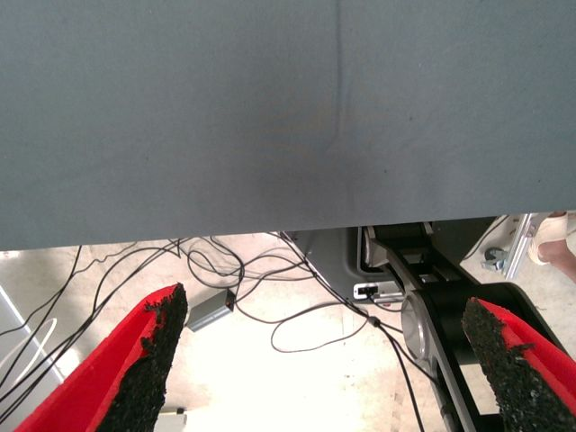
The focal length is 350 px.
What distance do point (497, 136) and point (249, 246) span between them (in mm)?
1145

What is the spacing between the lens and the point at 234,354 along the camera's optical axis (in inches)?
64.29

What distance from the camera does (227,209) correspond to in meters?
0.247

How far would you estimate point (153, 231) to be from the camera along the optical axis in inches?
10.02

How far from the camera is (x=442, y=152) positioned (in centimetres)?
23.3

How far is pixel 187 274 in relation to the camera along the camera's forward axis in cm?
137.9

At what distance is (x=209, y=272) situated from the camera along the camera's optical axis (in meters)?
1.379

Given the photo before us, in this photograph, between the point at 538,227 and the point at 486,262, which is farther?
the point at 486,262

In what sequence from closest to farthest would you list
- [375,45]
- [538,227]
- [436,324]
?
[375,45], [436,324], [538,227]

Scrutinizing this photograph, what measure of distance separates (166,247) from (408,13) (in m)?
1.260

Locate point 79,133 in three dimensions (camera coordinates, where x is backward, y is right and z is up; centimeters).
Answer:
(-21.6, -13.4, 5.4)

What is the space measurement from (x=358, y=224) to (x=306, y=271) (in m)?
1.149

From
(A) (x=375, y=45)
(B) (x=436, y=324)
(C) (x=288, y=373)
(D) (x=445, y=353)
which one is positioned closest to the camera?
(A) (x=375, y=45)

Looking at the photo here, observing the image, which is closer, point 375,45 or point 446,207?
point 375,45

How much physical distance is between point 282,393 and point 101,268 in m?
1.095

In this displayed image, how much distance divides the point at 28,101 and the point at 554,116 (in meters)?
0.327

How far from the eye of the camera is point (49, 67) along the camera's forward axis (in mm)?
197

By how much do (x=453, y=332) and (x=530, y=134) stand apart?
0.362 m

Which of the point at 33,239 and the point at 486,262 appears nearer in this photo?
the point at 33,239

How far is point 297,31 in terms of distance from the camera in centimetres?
19.2

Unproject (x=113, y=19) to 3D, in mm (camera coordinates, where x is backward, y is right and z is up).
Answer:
(-185, -97, 107)

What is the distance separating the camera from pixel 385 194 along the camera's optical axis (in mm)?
247

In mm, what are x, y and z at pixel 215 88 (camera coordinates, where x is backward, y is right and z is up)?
(-206, -46, 77)
